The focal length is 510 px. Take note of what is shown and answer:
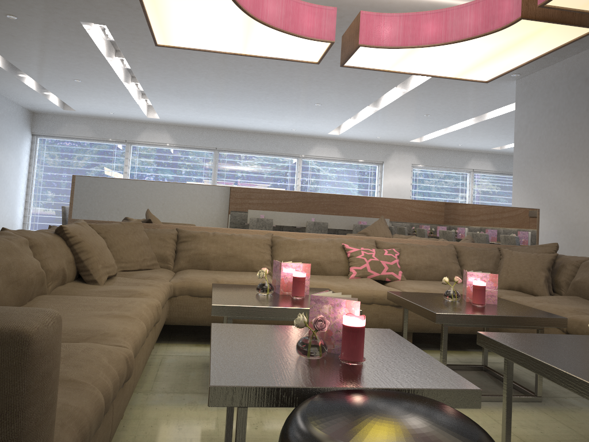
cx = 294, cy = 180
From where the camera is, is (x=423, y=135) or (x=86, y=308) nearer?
(x=86, y=308)

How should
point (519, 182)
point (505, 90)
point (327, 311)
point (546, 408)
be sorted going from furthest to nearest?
point (505, 90), point (519, 182), point (546, 408), point (327, 311)

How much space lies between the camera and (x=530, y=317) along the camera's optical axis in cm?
236

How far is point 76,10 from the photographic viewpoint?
449cm

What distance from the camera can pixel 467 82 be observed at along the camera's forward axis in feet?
19.5

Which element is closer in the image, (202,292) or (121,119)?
(202,292)

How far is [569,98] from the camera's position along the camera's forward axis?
4.83 m

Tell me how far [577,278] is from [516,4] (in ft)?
5.92

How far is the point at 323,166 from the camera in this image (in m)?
10.8

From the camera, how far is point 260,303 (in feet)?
7.37

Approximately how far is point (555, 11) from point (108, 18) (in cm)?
370

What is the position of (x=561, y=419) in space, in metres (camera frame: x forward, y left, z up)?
(2.21, -1.16, -1.04)

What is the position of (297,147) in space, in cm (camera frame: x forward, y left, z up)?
(1061, -5, 70)

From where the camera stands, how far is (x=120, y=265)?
123 inches

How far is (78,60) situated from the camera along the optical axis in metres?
6.06

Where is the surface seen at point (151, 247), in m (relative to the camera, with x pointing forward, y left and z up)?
(3.43, 0.96, -0.45)

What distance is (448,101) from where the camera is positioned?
689 cm

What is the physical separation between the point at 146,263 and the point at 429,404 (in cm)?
257

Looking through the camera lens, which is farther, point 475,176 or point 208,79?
point 475,176

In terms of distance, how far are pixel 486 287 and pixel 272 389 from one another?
187 centimetres

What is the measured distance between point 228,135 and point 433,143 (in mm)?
4198

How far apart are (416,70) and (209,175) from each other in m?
7.33

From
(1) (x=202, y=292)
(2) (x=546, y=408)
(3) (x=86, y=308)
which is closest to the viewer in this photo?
(3) (x=86, y=308)
